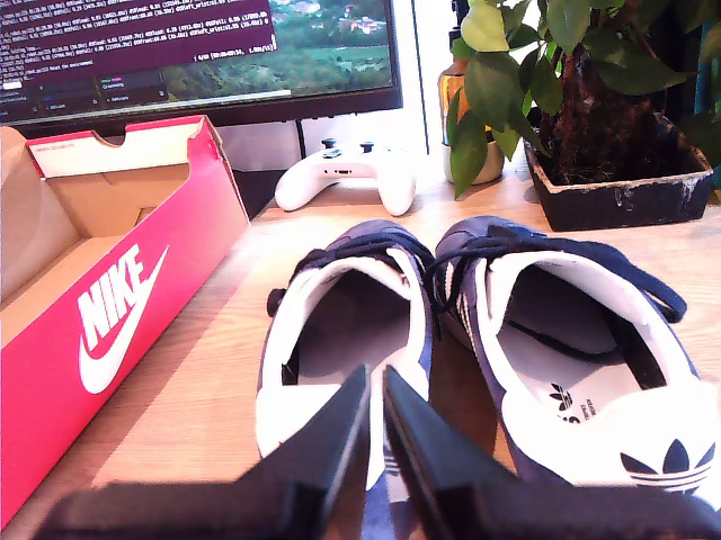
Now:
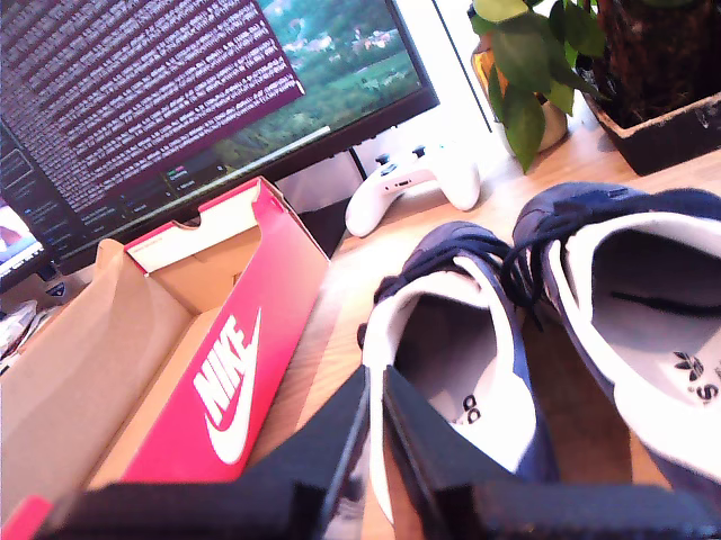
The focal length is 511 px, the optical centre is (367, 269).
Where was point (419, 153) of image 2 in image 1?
[366, 148]
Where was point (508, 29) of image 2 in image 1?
[484, 62]
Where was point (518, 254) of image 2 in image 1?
[441, 265]
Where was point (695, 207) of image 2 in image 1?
[608, 261]
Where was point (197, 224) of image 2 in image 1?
[119, 143]
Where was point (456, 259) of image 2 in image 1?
[390, 250]
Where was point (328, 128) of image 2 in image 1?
[289, 92]
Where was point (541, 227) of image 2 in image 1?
[470, 245]
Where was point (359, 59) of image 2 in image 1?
[341, 37]
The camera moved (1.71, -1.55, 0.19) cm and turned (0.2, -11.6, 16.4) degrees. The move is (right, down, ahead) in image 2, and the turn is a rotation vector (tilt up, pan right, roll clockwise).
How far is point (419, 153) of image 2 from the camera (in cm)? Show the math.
Same point in image 1: (366, 148)
Lens distortion: small
Without the rotation = (366, 148) rotated by (-0.2, 11.6, -16.4) degrees = (435, 139)
Disparity in x = 435 - 419 = 16 px
Pixels from centre = 435 - 367 = 68 px
Depth = (focal length × move right - pixels from centre × move ahead) / disparity = (511 × 1.71 - 68 × 0.19) / 16 = (873.81 - 12.92) / 16 = 860.89 / 16 = 53.8 cm
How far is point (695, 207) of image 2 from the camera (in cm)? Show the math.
Same point in image 1: (608, 261)
Lens distortion: small
Without the rotation = (608, 261) rotated by (-0.2, 11.6, -16.4) degrees = (734, 170)
Disparity in x = 734 - 695 = 39 px
Pixels from centre = 734 - 367 = 367 px
Depth = (focal length × move right - pixels from centre × move ahead) / disparity = (511 × 1.71 - 367 × 0.19) / 39 = (873.81 - 69.73) / 39 = 804.08 / 39 = 20.6 cm
